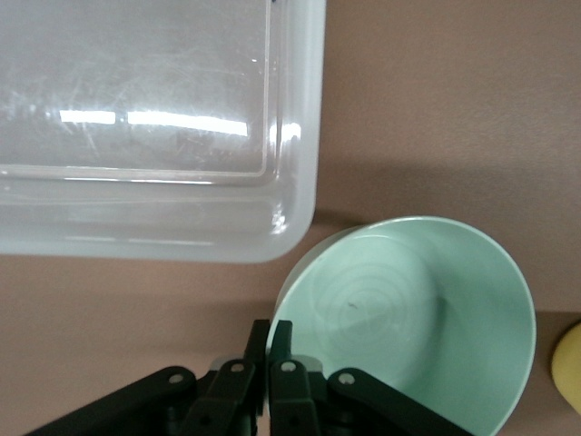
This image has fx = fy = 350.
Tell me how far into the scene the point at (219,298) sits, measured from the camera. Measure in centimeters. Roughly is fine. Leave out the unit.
19

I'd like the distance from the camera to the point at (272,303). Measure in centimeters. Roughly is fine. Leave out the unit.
19

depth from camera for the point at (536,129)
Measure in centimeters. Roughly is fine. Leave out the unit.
18

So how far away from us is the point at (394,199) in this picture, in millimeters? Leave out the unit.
184

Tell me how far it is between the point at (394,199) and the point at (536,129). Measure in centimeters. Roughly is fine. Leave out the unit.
8

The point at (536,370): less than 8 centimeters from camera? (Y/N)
N

